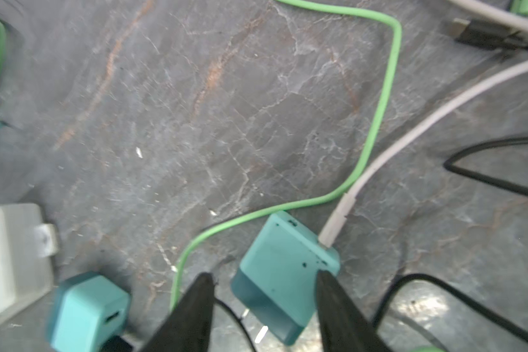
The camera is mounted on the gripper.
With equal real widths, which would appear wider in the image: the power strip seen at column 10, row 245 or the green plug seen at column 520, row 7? the green plug
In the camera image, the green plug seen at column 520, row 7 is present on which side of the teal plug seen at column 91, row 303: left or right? right
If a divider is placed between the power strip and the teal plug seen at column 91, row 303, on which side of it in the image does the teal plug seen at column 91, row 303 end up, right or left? right
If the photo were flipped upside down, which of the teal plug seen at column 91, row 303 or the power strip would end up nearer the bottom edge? the power strip
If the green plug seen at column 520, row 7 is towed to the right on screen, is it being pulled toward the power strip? no
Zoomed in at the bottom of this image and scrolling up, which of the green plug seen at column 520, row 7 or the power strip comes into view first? the power strip
